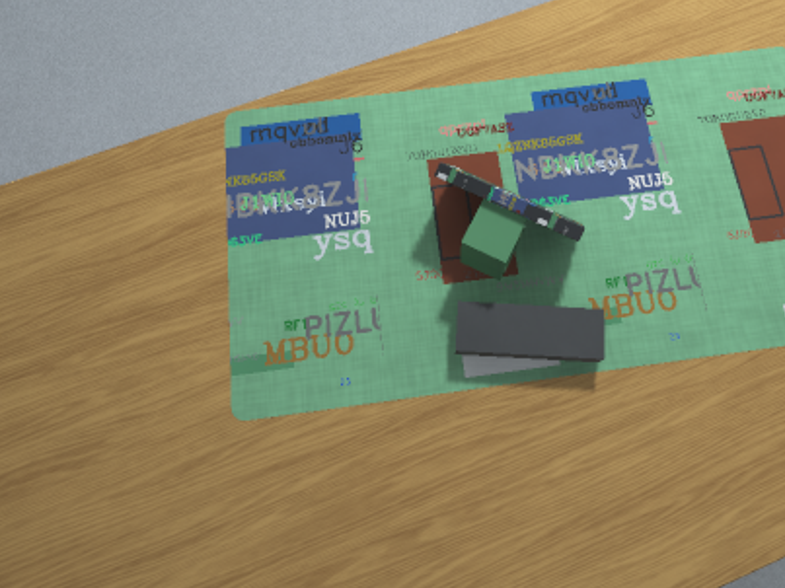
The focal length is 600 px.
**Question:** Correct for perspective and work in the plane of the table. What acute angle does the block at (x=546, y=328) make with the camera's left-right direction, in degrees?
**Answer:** 5

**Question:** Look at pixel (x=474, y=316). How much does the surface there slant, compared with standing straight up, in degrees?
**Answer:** 90

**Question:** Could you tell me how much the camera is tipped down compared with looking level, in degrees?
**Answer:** 76

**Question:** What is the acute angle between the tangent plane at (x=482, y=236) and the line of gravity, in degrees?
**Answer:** 89

